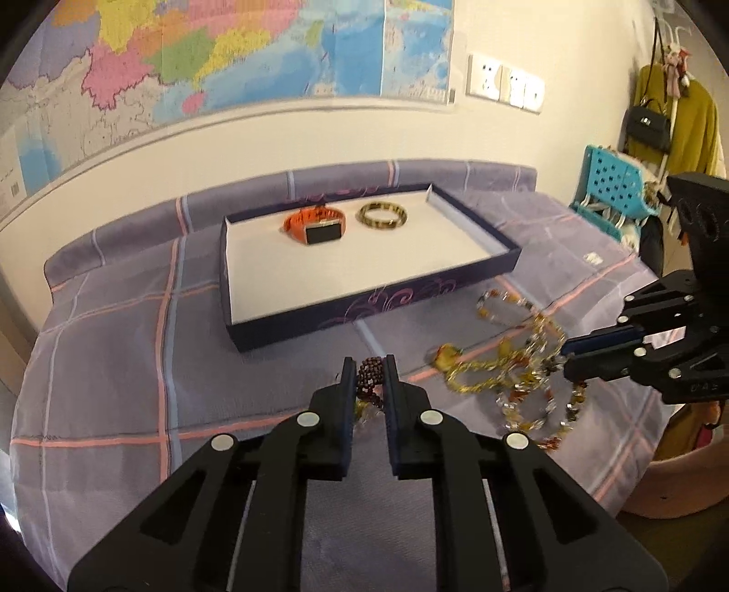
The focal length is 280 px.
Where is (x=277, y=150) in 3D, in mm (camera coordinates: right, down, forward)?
(-131, -210, 357)

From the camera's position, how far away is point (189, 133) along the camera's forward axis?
0.281m

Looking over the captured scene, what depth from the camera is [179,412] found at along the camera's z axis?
151 millimetres

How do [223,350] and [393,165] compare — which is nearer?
[223,350]

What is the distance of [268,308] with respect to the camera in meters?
0.230

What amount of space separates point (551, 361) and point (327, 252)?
23.4 cm

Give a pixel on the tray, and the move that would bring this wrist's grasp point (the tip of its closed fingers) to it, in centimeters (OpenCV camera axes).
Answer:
[319, 313], offset (-3.5, -2.0, 7.4)

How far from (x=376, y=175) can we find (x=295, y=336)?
1.039 feet

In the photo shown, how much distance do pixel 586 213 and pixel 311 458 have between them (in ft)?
3.427

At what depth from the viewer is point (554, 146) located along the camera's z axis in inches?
22.09

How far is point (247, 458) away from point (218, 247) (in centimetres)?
29.1

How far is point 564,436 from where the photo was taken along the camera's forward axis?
5.81 inches

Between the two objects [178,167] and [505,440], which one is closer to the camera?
[505,440]

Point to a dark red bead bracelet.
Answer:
(370,380)

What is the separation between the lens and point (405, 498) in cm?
12.7

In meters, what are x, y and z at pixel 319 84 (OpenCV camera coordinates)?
(-0.068, -0.300, 0.313)

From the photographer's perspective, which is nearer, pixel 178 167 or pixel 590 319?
pixel 590 319

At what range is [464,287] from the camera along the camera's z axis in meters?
0.266

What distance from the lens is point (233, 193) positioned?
34.9 cm
